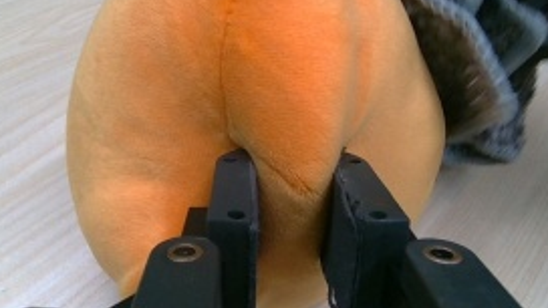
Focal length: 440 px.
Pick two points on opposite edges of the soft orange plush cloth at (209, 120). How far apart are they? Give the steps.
Real size ~ 11.0 cm
Opposite edges: (69, 120), (442, 120)
Apparent size = 442 - 69 = 373 px
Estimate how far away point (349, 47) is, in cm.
9.1
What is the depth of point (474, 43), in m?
0.131
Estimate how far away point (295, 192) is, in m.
0.093
